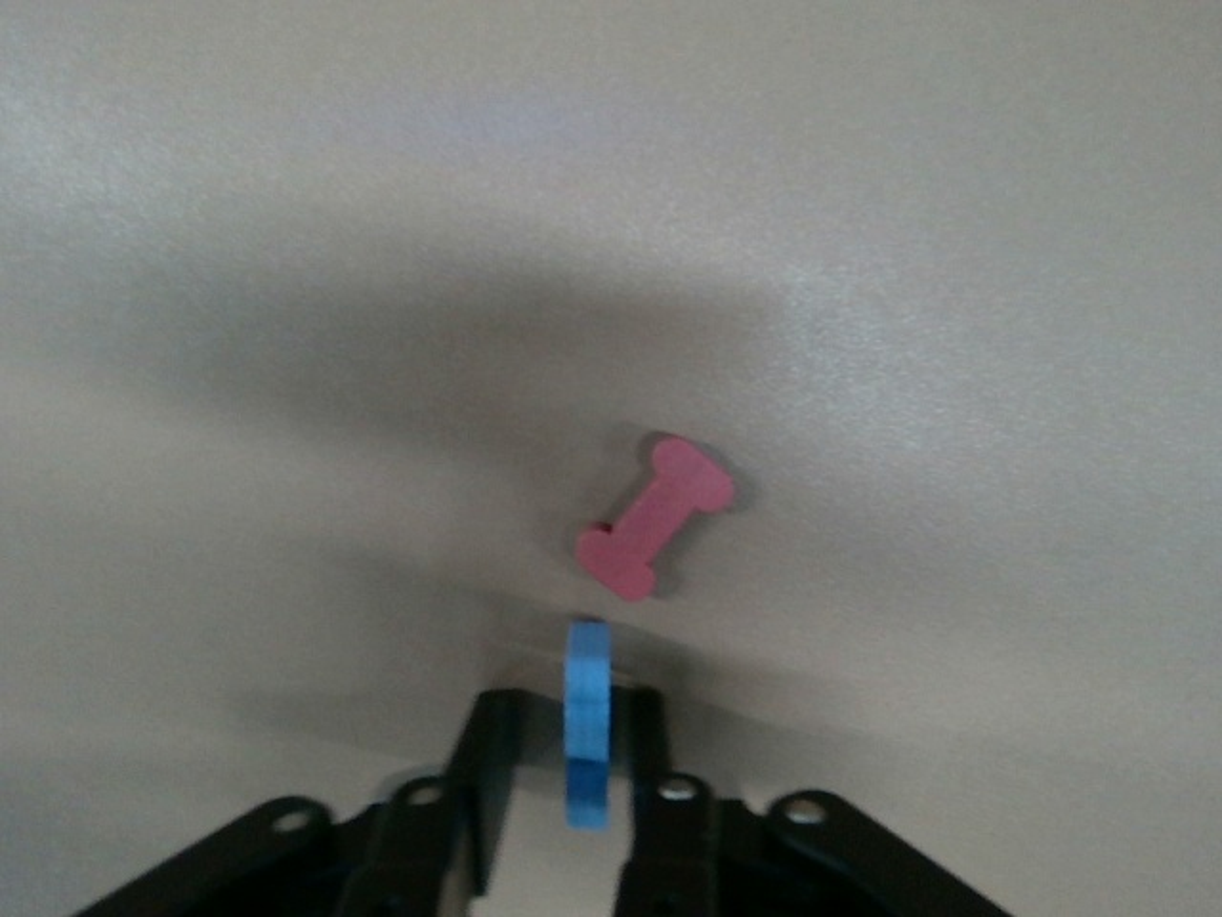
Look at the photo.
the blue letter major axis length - 3.8 cm
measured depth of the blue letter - 13.3 cm
